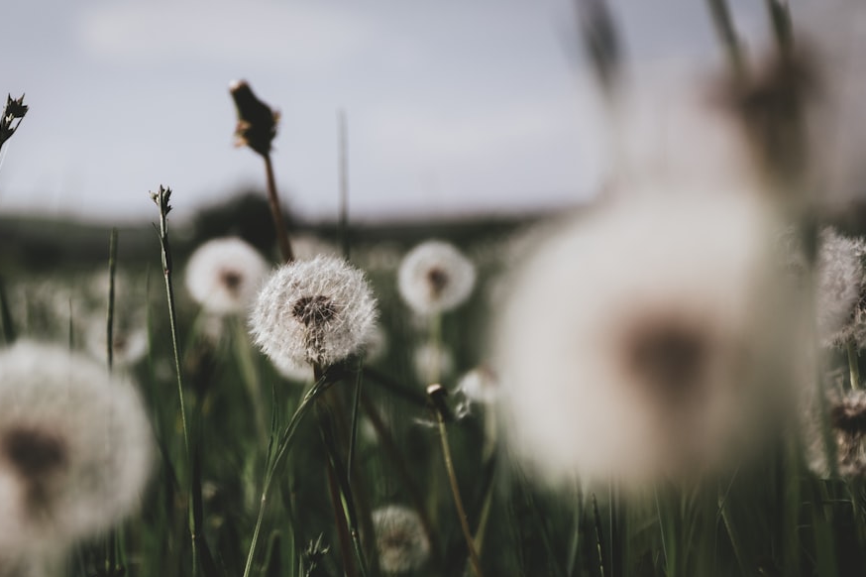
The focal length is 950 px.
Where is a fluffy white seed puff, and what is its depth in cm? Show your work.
Pixel: (646, 336)
Endpoints: (524, 458), (768, 211)
Apparent size = √((768 - 524)² + (458 - 211)²) = 347 px
True size ≈ 4.5 cm
Distance = focal length · true size / apparent size = 950 · 4.5 / 347 = 12.3 cm
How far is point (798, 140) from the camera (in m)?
0.108
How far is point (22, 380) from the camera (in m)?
0.152
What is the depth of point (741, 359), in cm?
12.0
